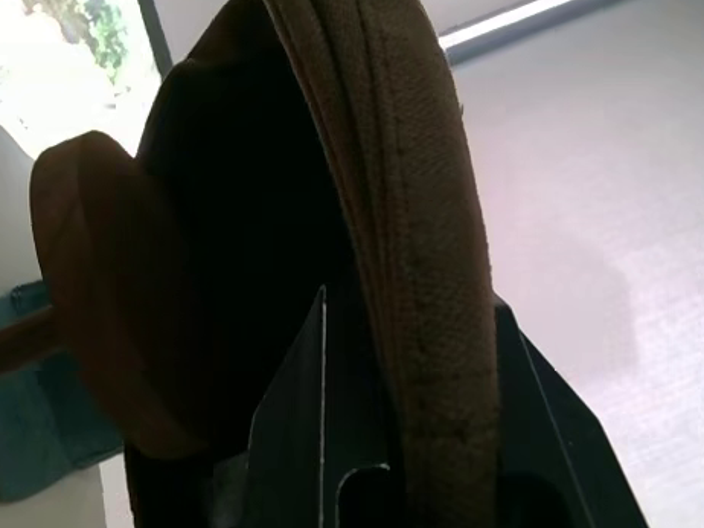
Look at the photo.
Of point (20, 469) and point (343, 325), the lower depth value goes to point (343, 325).
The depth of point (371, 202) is 7 centimetres.
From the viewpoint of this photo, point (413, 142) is 7 centimetres away.
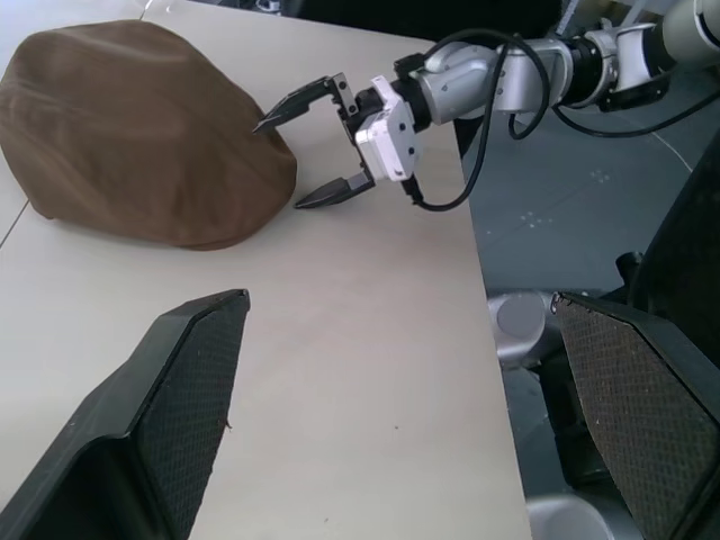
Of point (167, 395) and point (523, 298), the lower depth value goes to point (167, 395).
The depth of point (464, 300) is 38 centimetres.
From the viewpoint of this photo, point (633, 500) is 8 centimetres away.
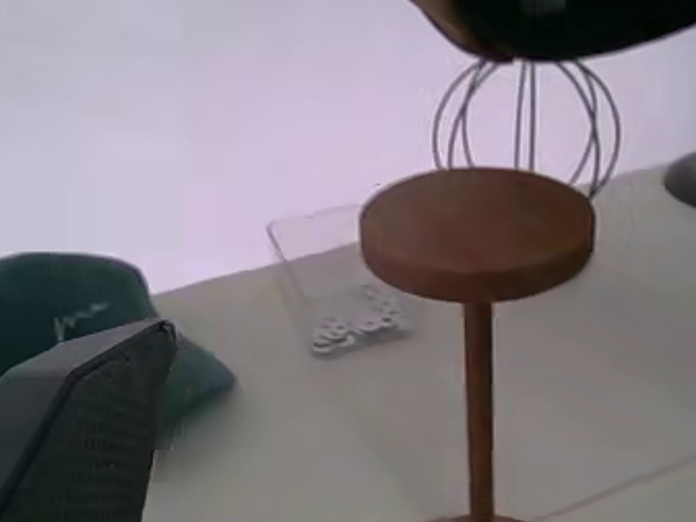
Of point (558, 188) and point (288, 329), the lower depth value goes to point (558, 188).
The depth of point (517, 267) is 26 centimetres.
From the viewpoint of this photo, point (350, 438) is 54 centimetres away.
